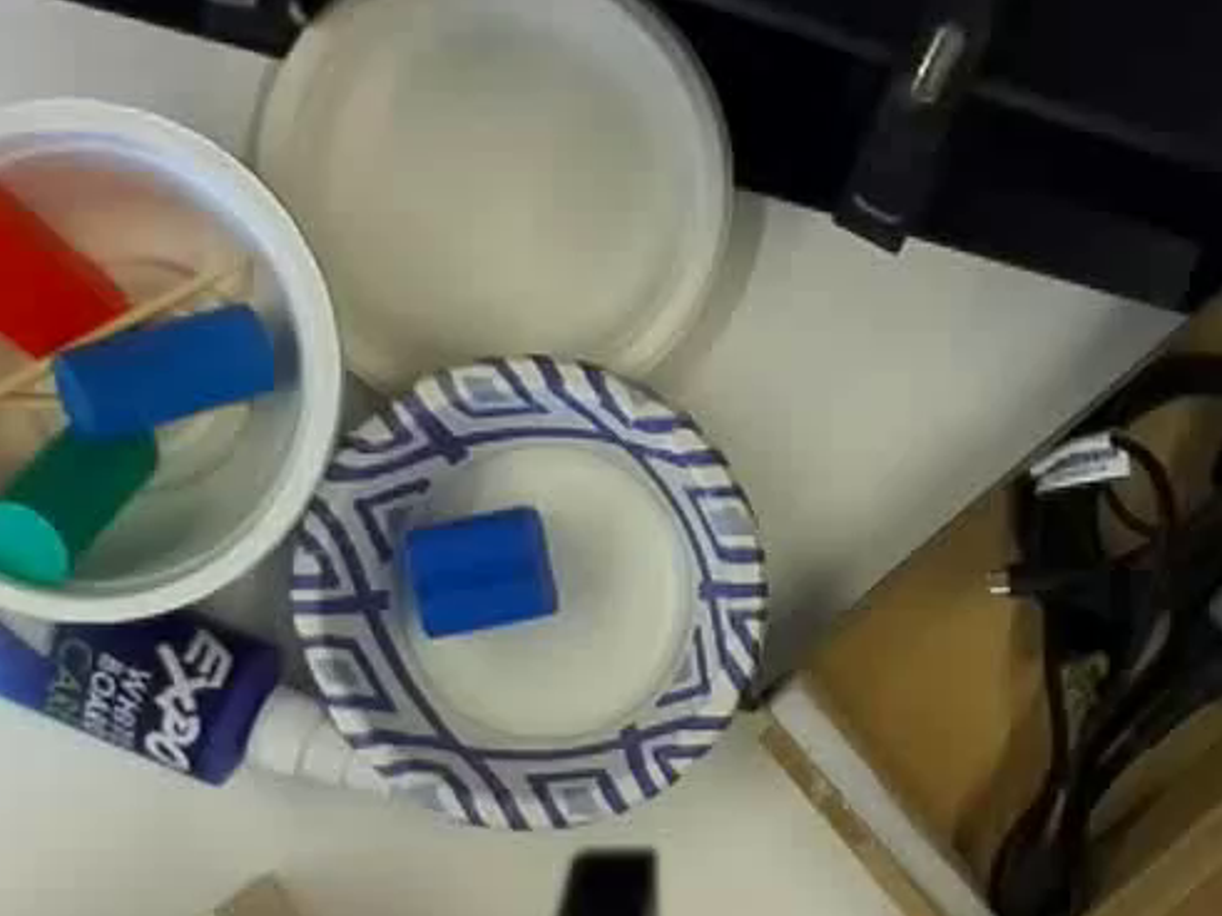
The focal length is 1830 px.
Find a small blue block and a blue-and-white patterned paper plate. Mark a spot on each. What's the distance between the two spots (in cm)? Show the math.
Small blue block: at (476, 563), depth ≈ 59.6 cm
Blue-and-white patterned paper plate: at (531, 725), depth ≈ 62.7 cm
Offset in the image plane ≈ 5.5 cm
Depth offset = 62.7 - 59.6 = 3.1 cm
Straight-line distance = √(offset in the image plane² + depth offset²) = √(5.5² + 3.1²) = 6.3 cm
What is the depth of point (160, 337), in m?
0.580
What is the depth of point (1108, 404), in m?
0.608
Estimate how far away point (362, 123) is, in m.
0.598
